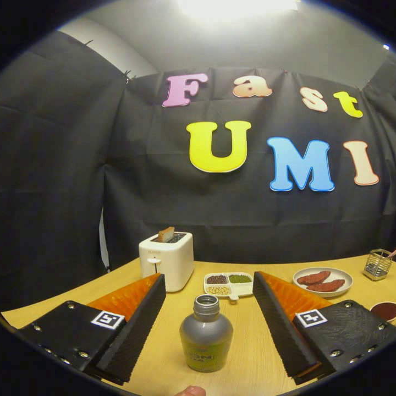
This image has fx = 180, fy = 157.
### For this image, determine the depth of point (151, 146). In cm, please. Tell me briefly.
About 87.2 centimeters.

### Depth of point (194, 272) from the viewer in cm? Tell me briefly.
Depth: 58.0 centimeters.

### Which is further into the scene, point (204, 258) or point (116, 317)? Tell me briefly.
It would be point (204, 258).

